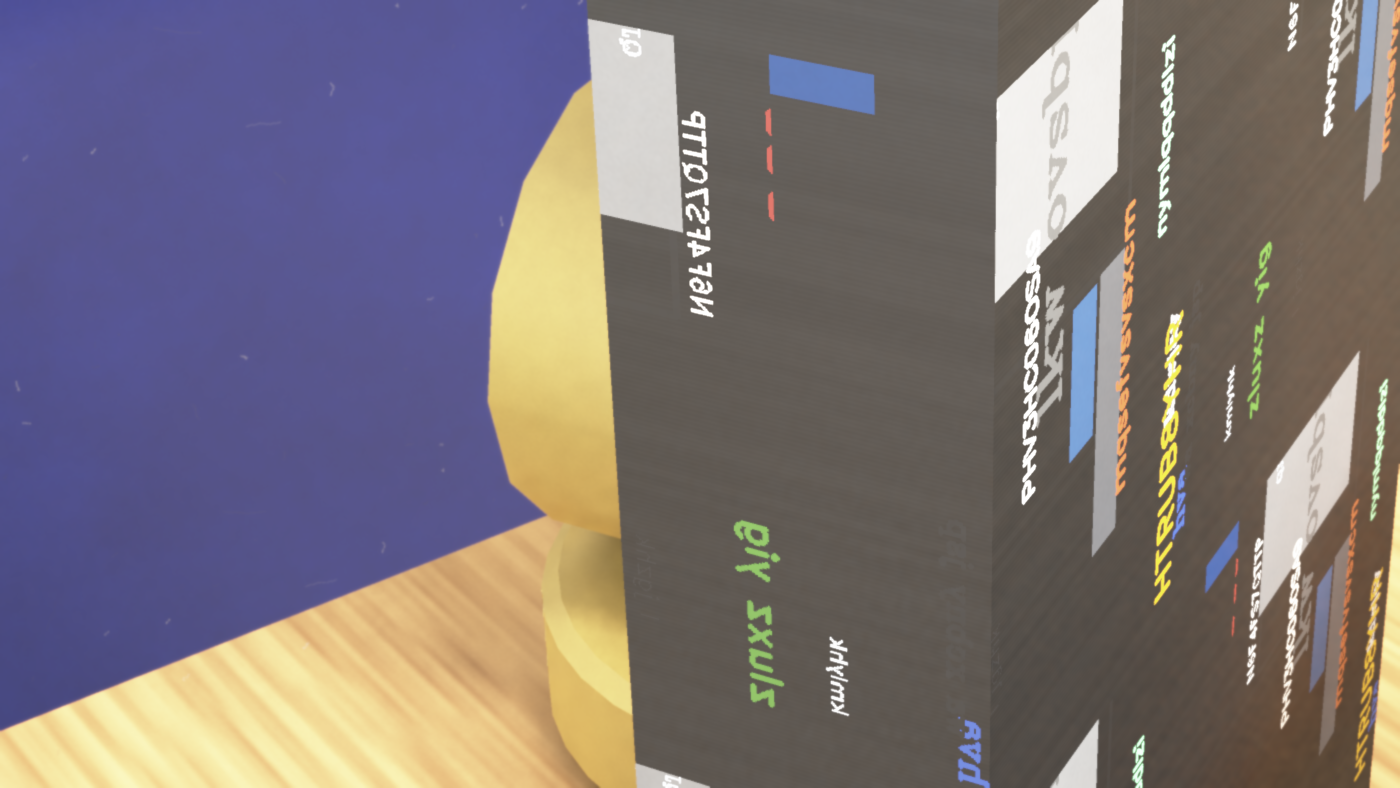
The distance between the lens and point x=948, y=526 is 387 mm.
Point x=1225, y=770 lies at a distance from point x=594, y=260 of about 184 mm.
Point x=594, y=260 appears at a camera distance of 628 mm.
Point x=375, y=742 has a depth from the camera of 695 mm.
By my estimate, point x=756, y=533 is 403 mm from the camera.
